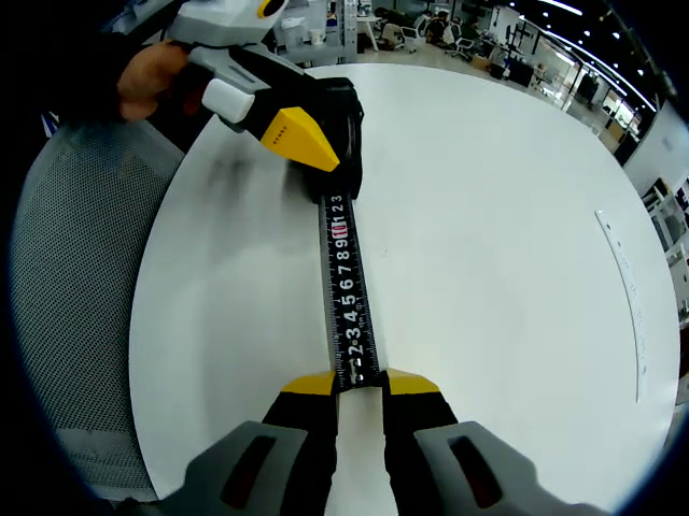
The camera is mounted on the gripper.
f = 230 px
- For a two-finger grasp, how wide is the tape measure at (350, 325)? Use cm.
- 2.4 cm.
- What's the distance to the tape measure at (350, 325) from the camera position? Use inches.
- 4.9 in.
